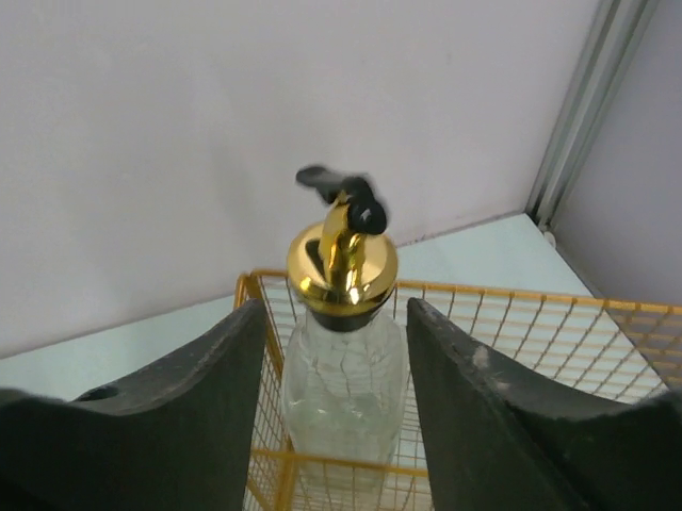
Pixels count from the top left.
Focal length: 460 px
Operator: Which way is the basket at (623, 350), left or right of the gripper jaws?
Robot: Right.
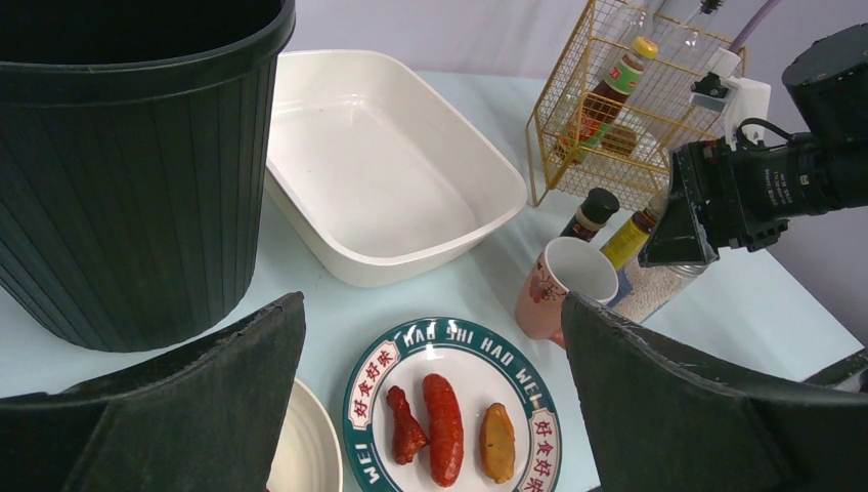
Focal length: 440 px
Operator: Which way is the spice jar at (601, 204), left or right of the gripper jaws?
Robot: Right.
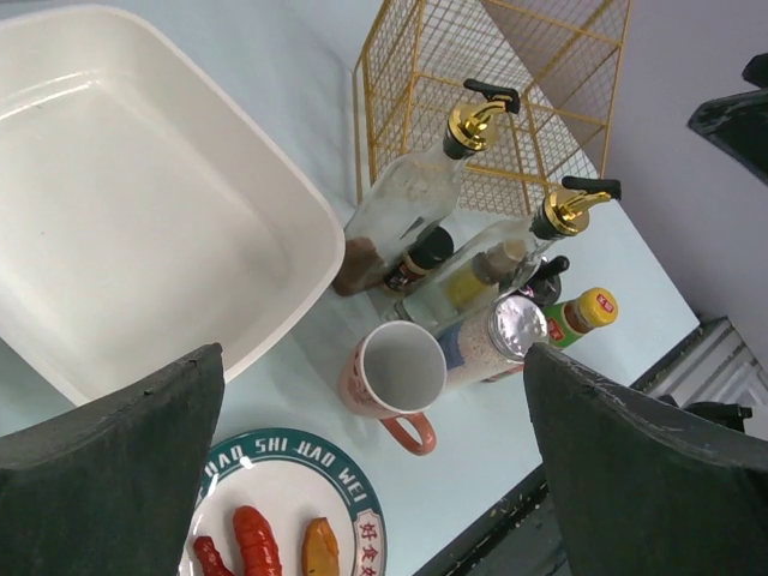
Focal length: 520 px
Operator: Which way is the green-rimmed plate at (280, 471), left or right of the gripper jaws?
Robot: Left.
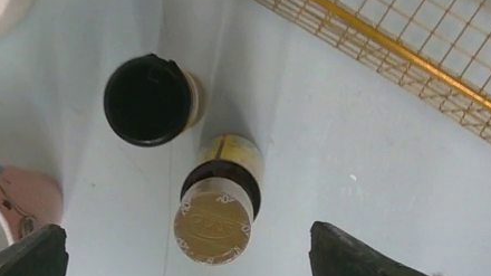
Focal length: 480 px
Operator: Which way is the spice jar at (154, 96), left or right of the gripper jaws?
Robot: Left.
